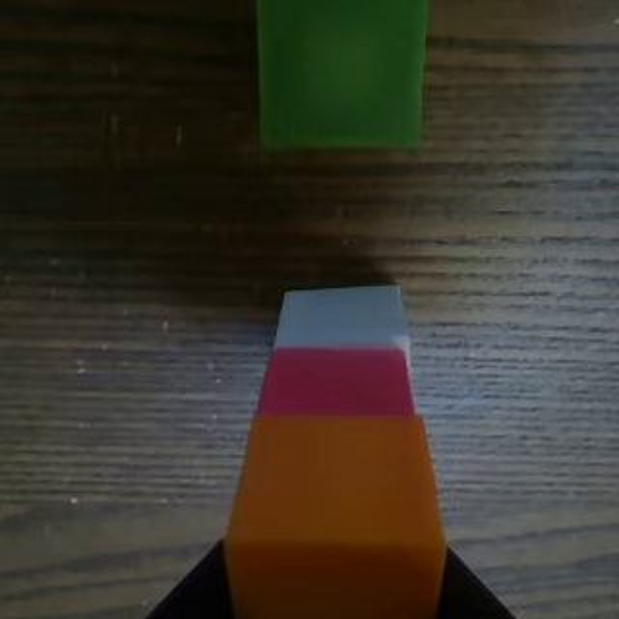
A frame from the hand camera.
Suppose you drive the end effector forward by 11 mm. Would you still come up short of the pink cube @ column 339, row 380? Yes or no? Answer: Yes.
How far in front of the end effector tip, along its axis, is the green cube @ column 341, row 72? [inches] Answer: Approximately 1.4 in.
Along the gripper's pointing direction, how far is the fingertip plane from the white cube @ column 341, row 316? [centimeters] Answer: 4.6 cm forward.
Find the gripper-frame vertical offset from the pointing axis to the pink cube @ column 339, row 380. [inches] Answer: Go 0.9 in up.
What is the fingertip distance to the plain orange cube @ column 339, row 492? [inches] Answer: Something like 0.9 in.
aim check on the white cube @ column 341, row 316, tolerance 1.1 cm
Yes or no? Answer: No.
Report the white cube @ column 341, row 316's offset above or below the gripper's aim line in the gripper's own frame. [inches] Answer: Go 1.0 in up.
